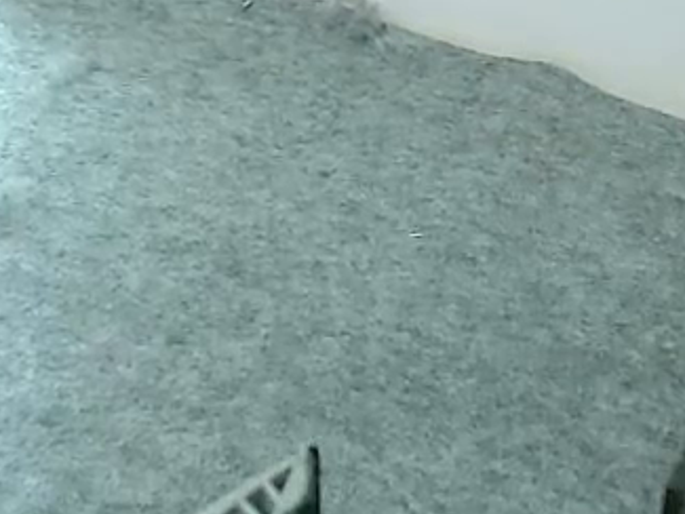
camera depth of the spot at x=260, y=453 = 27.3 cm
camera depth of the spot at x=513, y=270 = 34.4 cm
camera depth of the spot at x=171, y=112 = 39.9 cm
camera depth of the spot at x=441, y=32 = 47.1 cm
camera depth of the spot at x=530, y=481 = 27.3 cm
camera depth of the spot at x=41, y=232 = 33.7 cm
